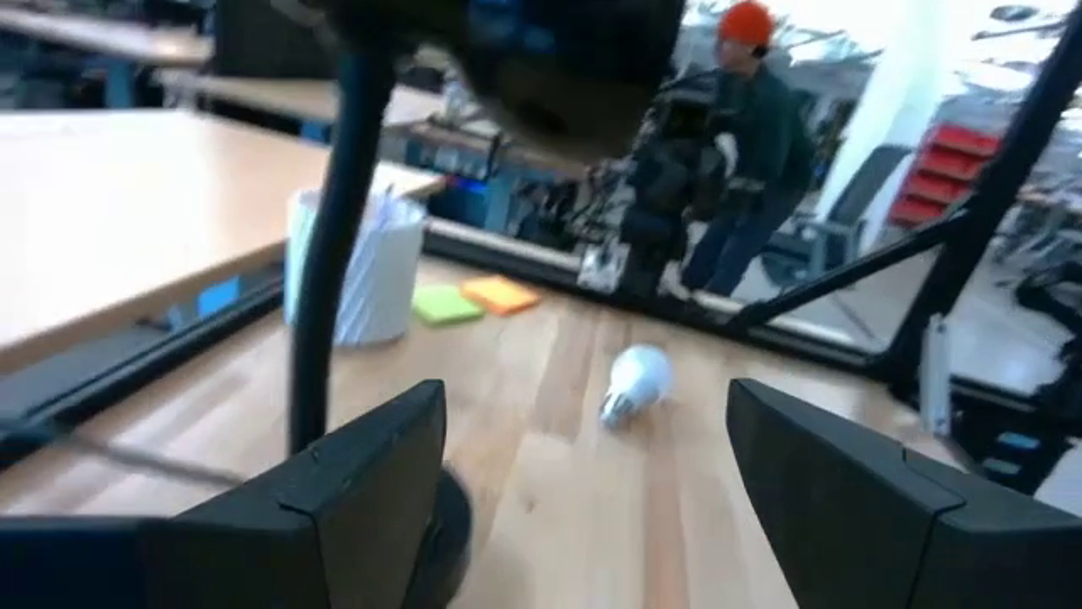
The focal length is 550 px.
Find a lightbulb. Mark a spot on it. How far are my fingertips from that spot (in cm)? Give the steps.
Where the fingertips would meet: pixel (595, 404), depth ≈ 11.0 cm
Lightbulb: pixel (639, 378), depth ≈ 50.3 cm
Forward = object depth − fingertip depth = 50.3 − 11.0 = 39.3 cm
Right of the fingertips ≈ 7.7 cm
Down from the fingertips ≈ 4.4 cm
Total distance = √(forward² + right² + down²) = √(39.3² + 7.7² + 4.4²) = 40.3 cm
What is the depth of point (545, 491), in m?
0.40
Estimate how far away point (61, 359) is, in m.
0.47
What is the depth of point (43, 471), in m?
0.32
